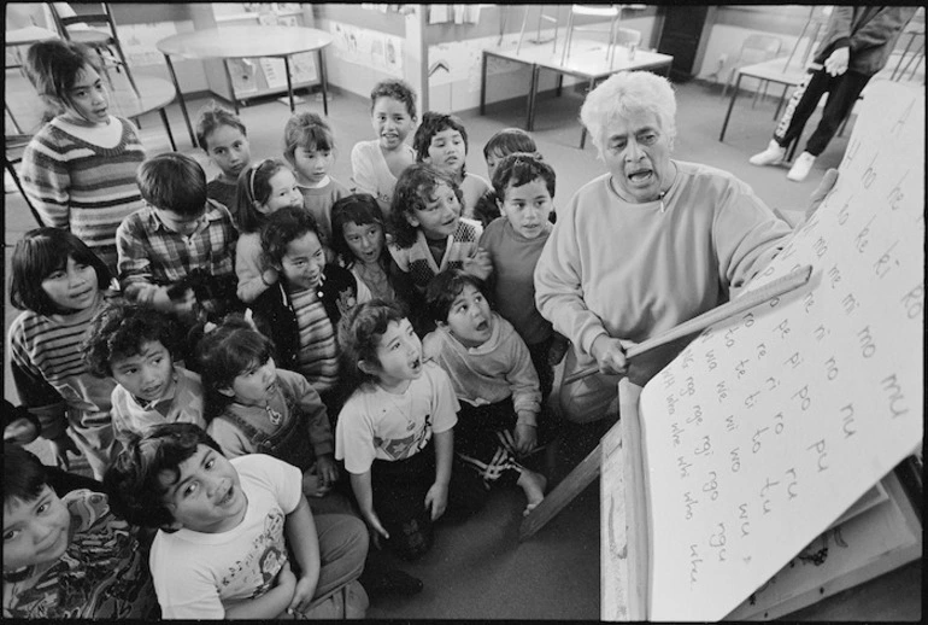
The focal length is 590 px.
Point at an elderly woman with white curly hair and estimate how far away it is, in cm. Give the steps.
Position in the image: (644, 240)
Edges: (591, 419), (668, 81)
Apparent size = sqrt((668 - 591)**2 + (419 - 81)**2) = 347 px
True size ~ 75.3 cm
Depth = focal length * true size / apparent size = 590 * 75.3 / 347 = 128.0 cm
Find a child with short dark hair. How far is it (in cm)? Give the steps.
Position in the image: (232, 530)
Edges: (113, 465), (364, 602)
Apparent size = sqrt((364 - 113)**2 + (602 - 465)**2) = 286 px
True size ~ 53.0 cm
Depth = focal length * true size / apparent size = 590 * 53.0 / 286 = 109.3 cm
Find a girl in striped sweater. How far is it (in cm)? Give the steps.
Position in the image: (58, 339)
Edges: (43, 228), (99, 479)
Apparent size = sqrt((99 - 43)**2 + (479 - 228)**2) = 257 px
True size ~ 60.5 cm
Depth = focal length * true size / apparent size = 590 * 60.5 / 257 = 138.9 cm
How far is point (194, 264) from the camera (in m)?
1.628
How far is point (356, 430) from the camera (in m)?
1.365
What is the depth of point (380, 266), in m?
1.781
